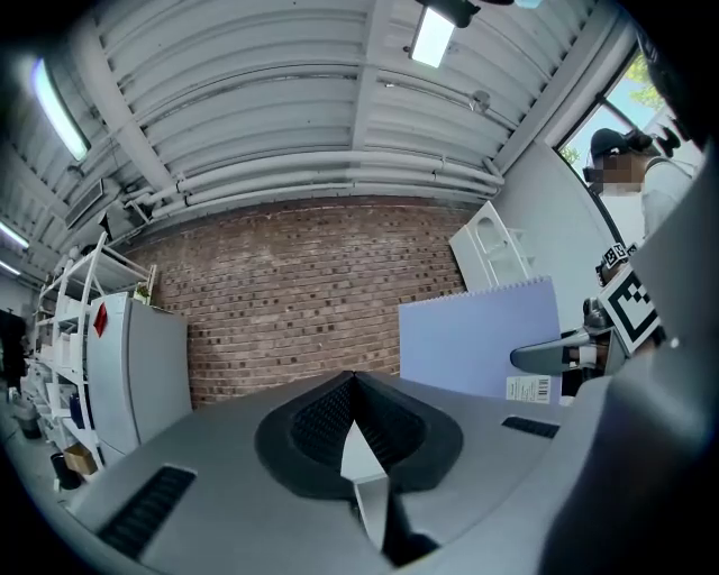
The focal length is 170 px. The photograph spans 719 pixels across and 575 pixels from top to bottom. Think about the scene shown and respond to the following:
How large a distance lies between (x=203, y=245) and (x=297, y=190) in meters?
0.96

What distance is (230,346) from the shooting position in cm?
98.2

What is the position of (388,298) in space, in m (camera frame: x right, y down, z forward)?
(0.223, 0.079, 1.251)

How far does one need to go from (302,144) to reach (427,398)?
6.065ft

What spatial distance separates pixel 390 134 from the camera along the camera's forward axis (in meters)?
1.26

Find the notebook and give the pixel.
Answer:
(478, 336)

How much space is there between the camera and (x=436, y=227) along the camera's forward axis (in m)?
1.55

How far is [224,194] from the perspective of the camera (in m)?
1.08

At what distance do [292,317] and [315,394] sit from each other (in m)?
1.13

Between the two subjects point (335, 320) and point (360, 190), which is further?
point (360, 190)

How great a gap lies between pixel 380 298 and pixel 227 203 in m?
1.66

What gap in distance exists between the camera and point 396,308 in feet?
4.05

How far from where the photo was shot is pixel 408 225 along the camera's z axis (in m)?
1.50

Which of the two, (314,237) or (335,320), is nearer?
(335,320)

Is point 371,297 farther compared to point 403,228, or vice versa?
point 403,228

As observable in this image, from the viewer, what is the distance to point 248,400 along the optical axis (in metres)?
0.06

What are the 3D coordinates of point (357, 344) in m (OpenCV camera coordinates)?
(-0.003, 0.385, 1.120)

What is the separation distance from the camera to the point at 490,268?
105.3 centimetres
